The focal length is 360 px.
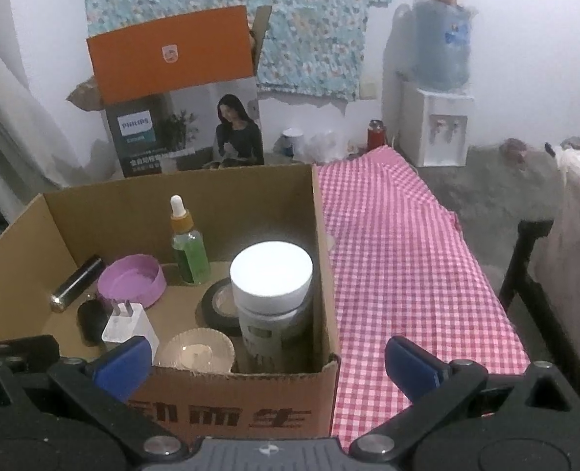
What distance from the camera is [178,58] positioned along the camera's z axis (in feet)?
2.742

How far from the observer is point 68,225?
0.356 metres

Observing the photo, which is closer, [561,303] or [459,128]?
[561,303]

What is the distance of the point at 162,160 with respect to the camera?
3.289 feet

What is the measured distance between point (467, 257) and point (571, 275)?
0.289m

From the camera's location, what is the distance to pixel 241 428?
19.2cm

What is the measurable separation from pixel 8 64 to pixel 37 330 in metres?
1.081

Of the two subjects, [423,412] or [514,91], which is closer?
[423,412]

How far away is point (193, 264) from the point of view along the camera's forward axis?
0.338 meters

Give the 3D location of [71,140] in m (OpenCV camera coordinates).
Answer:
(-0.829, -0.377, 1.187)

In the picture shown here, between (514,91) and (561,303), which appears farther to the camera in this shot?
(514,91)

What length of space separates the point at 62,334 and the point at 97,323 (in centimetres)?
5.1

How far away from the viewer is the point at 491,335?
27.4cm

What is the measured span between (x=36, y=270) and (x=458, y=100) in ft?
5.055

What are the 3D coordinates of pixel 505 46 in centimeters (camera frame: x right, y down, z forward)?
(105.6, -92.9, 137.8)

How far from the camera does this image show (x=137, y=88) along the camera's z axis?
85.9 centimetres

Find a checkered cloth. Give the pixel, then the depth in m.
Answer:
[409,271], 0.350 m

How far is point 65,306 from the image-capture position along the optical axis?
0.332 metres
